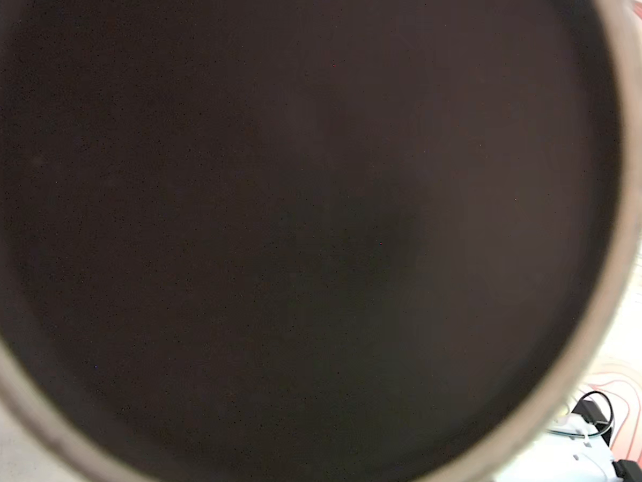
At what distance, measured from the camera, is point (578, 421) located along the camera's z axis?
1.107 ft

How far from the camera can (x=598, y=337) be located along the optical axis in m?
0.042

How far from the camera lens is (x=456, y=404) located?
46 mm

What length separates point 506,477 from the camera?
303 millimetres
